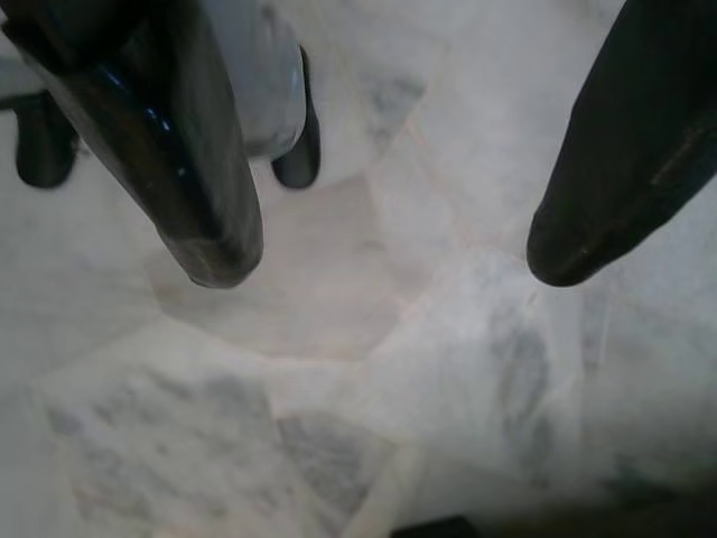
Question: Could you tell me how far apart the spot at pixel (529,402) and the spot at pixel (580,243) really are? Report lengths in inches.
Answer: 27.3 in

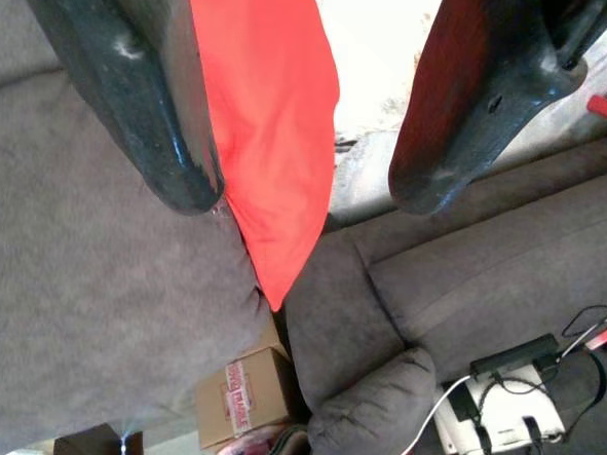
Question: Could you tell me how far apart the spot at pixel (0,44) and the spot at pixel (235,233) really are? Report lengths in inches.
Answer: 7.4 in

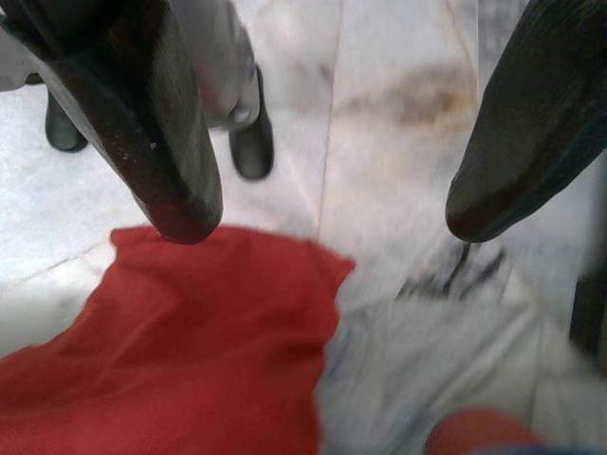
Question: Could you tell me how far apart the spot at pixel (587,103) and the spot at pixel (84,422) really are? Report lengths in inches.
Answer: 10.0 in

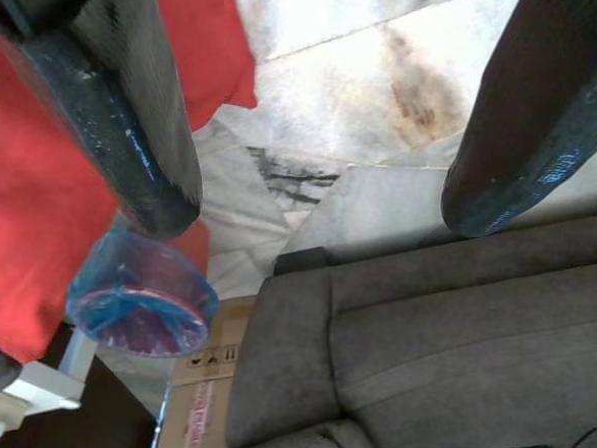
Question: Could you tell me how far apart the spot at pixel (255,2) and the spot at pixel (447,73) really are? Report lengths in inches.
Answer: 13.9 in

